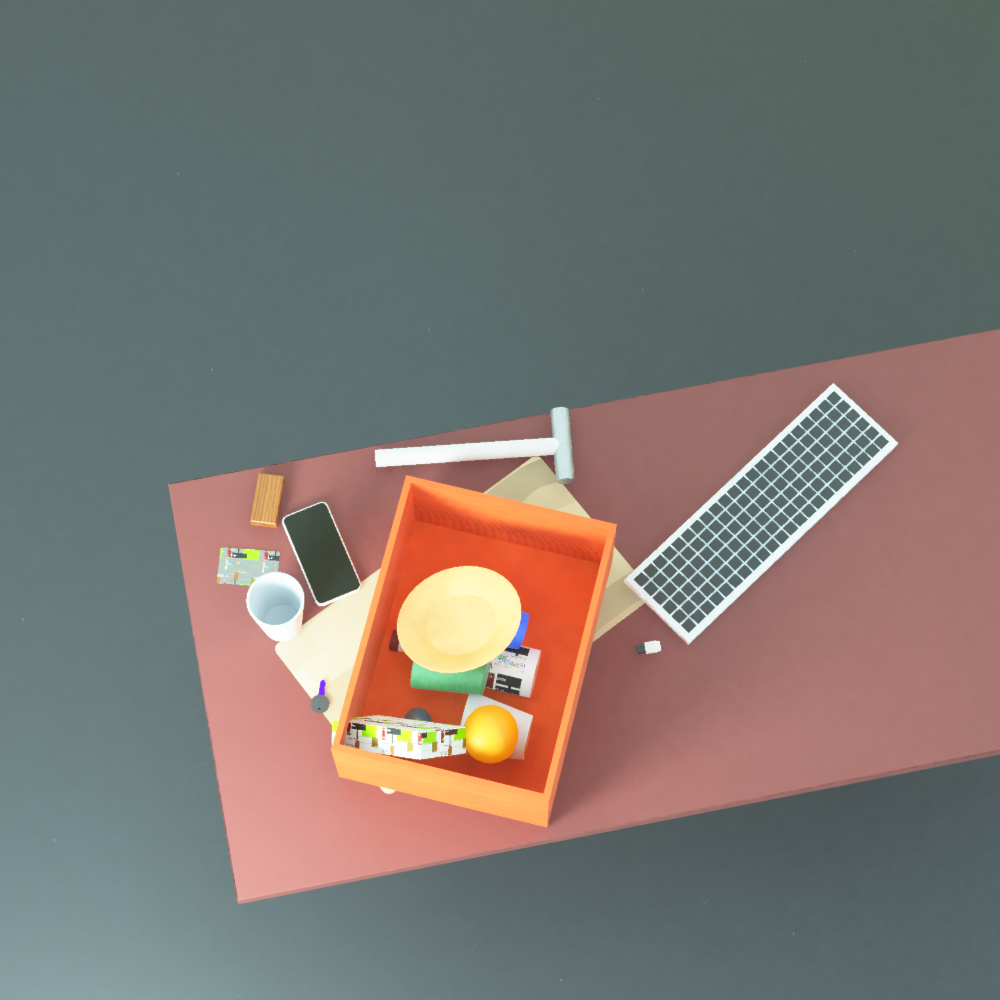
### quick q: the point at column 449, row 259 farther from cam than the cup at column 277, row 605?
yes

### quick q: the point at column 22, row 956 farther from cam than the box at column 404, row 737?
yes

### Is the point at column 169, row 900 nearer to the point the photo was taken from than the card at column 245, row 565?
no

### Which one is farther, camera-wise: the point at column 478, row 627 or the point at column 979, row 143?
the point at column 979, row 143

